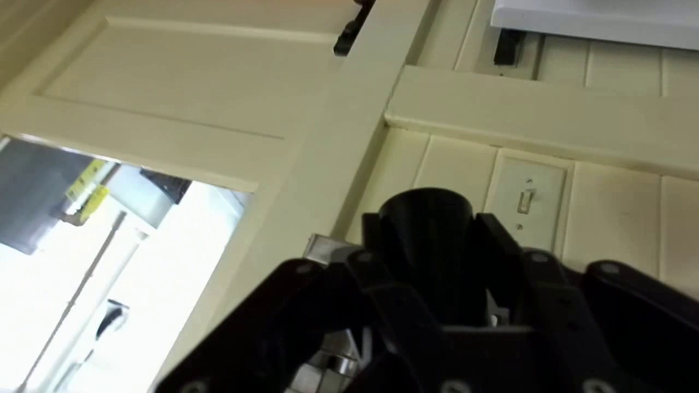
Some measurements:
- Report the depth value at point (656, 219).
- 15.8 in.
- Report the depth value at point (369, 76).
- 21.8 in.
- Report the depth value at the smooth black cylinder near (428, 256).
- 5.9 in.
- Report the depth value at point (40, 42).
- 38.0 in.
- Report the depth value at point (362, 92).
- 21.2 in.
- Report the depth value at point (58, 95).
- 35.3 in.
